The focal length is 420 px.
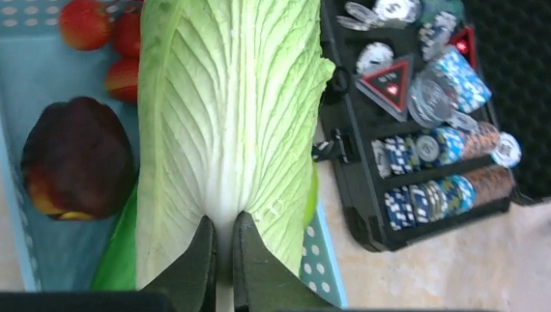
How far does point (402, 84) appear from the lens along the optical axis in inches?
17.60

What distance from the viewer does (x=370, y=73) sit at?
444 millimetres

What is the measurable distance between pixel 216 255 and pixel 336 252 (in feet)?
1.129

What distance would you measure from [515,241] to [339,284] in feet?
1.242

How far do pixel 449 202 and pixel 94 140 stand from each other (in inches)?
13.33

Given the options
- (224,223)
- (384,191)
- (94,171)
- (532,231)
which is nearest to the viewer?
(224,223)

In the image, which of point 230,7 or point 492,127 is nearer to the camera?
point 230,7

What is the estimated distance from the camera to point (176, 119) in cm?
14.2

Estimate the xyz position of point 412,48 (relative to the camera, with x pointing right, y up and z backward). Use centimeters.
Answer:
(14.5, 11.5, -47.1)

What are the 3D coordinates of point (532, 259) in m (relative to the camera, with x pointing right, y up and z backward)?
(0.340, -0.139, -0.590)

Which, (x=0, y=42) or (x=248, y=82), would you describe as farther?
(x=0, y=42)

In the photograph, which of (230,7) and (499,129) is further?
(499,129)

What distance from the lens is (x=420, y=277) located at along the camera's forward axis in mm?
481

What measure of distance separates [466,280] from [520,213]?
0.495 ft

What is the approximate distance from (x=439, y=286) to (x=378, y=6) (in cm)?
32.2

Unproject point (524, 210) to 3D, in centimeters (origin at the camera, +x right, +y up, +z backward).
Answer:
(33.9, -7.5, -60.9)

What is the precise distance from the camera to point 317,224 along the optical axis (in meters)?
0.321

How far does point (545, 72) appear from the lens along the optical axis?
536 millimetres

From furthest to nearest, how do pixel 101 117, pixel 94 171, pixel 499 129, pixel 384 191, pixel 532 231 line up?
1. pixel 532 231
2. pixel 499 129
3. pixel 384 191
4. pixel 101 117
5. pixel 94 171

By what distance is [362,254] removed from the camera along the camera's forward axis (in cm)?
44.5

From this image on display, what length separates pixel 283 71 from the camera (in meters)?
0.147

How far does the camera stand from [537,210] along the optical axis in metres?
0.625

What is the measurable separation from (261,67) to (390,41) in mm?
351
